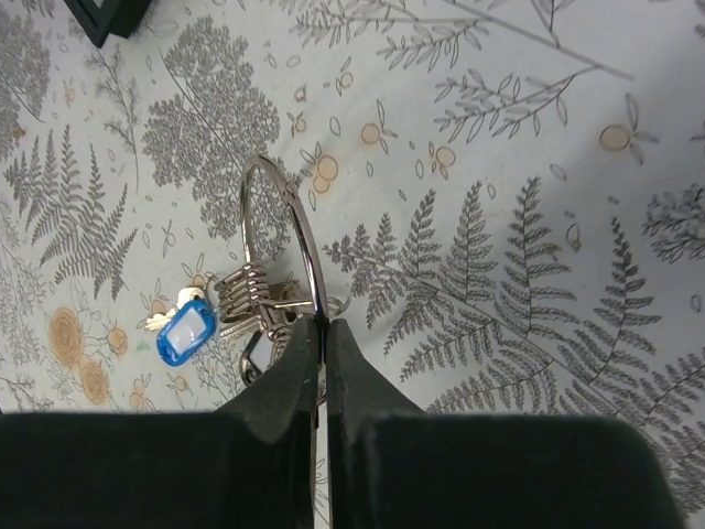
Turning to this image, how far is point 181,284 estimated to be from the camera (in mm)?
255

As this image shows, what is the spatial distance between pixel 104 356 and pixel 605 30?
0.997 ft

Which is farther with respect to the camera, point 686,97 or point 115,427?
point 686,97

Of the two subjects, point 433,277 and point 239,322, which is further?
point 239,322

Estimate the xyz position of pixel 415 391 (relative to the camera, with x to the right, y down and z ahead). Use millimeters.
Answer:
(25, 51, 194)

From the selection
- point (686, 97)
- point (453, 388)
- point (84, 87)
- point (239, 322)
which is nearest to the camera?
point (686, 97)

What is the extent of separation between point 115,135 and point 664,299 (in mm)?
283

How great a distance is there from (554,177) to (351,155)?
80 millimetres

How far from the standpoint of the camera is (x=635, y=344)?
0.16 m

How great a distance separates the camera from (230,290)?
212 millimetres

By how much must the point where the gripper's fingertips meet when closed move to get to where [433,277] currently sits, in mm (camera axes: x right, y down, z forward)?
(41, -15, 39)

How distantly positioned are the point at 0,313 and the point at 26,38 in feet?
0.67

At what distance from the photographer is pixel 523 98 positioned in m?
0.17

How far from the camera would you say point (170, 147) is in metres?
0.25

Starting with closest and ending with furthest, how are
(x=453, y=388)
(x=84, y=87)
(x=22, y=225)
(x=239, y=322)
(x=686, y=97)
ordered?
(x=686, y=97) < (x=453, y=388) < (x=239, y=322) < (x=84, y=87) < (x=22, y=225)

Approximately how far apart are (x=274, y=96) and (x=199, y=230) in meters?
0.08

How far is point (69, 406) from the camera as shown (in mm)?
310

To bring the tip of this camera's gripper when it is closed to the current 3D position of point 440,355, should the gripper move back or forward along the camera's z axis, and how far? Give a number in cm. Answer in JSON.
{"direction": "forward", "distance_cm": 3.9}

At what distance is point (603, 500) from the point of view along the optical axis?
0.03m

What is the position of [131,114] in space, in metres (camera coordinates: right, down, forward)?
(-0.128, -0.087, 0.269)

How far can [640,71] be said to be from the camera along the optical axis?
0.15 metres

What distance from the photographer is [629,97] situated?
156 mm

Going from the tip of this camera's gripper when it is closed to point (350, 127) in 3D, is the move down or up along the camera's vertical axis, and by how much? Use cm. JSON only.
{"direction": "up", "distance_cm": 7.8}

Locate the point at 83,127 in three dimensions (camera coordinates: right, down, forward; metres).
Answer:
(-0.170, -0.087, 0.290)

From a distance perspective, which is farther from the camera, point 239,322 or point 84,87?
point 84,87

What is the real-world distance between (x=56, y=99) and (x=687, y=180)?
345mm

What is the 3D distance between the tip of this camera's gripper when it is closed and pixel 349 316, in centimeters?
5.8
